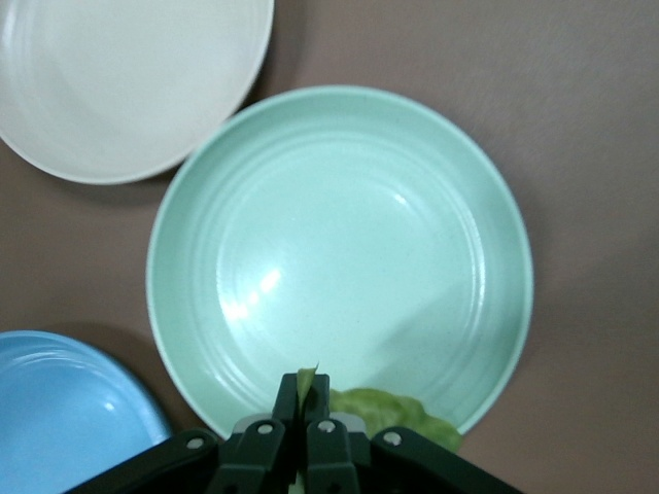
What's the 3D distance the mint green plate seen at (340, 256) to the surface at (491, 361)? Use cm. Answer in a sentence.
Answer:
The actual distance between the mint green plate seen at (340, 256) and the surface at (491, 361) is close to 9.2 centimeters.
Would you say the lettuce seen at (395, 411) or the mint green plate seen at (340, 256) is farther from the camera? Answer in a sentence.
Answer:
Between the lettuce seen at (395, 411) and the mint green plate seen at (340, 256), the greater distance from the camera belongs to the mint green plate.
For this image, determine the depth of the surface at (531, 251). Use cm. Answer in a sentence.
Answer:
The surface at (531, 251) lies at roughly 20.4 centimeters from the camera.
